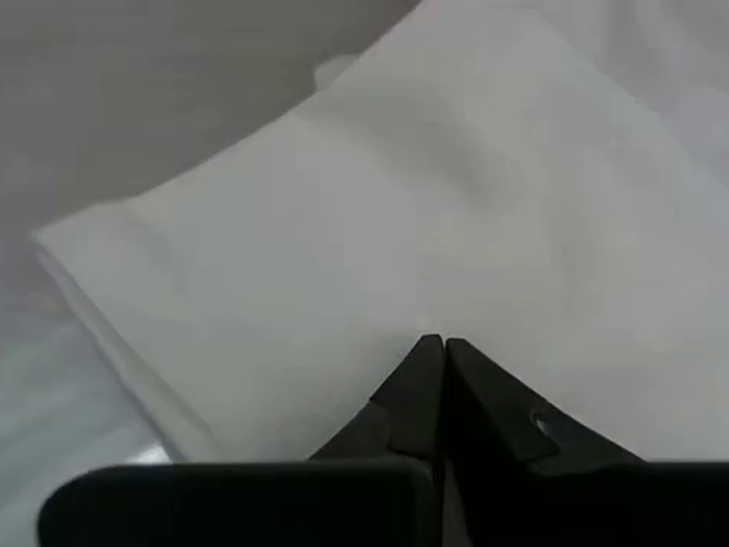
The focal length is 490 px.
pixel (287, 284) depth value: 12.4 centimeters
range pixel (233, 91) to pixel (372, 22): 6.2 centimeters
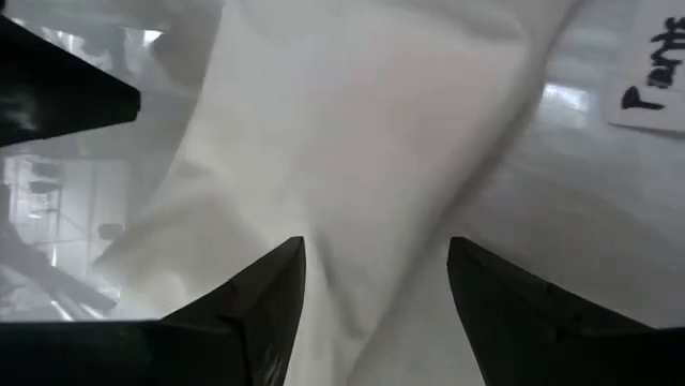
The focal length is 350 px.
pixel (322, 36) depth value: 14.2 centimeters
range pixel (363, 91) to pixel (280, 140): 4.3 centimeters
